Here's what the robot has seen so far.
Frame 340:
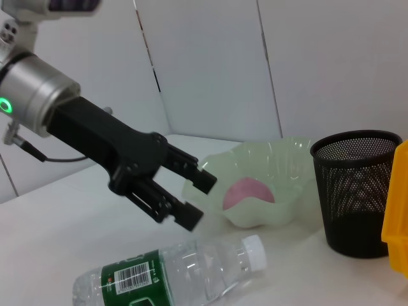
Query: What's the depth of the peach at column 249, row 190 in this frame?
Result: Depth: 47.9 cm.
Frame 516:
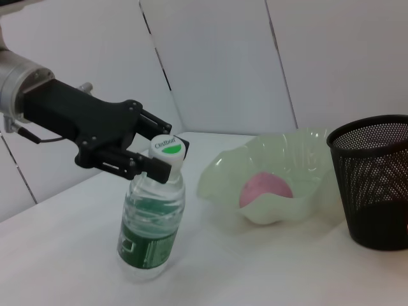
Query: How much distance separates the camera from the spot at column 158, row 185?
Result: 36.0 cm.
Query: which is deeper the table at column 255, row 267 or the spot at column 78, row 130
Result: I'd go with the table at column 255, row 267.
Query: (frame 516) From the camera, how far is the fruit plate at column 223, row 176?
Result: Around 55.0 cm.
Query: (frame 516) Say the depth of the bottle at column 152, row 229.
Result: I'd estimate 37.3 cm.
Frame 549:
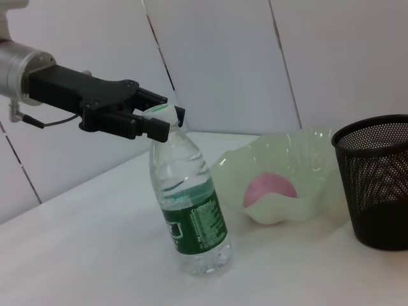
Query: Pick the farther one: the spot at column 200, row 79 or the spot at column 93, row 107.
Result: My answer is the spot at column 200, row 79.
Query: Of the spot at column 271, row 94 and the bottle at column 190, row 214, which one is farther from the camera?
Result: It would be the spot at column 271, row 94.
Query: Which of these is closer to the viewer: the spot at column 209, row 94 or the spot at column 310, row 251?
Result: It looks like the spot at column 310, row 251 is nearer.
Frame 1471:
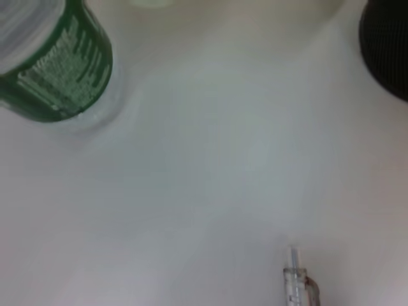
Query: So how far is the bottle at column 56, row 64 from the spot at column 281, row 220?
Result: Best guess: 12.6 cm.
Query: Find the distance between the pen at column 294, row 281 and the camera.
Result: Roughly 18.6 cm from the viewpoint.
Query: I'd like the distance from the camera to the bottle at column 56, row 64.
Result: It's roughly 14.4 cm from the lens.
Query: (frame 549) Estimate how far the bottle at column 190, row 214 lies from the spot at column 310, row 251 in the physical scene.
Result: roughly 12.8 cm
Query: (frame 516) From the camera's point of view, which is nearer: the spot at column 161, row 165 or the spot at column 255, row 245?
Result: It looks like the spot at column 161, row 165 is nearer.
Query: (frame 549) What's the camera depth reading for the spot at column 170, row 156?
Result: Looks like 37.7 cm.
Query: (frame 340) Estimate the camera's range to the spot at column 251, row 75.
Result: The camera is 73.0 cm from the spot at column 251, row 75.
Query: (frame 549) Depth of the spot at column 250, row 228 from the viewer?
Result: The camera is 47.4 cm from the spot at column 250, row 228.
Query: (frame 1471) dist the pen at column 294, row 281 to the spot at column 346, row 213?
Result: 4.2 cm
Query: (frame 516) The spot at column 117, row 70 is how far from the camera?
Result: It's 93.0 cm away.
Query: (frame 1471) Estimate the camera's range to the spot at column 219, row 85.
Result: That's 21.2 cm.
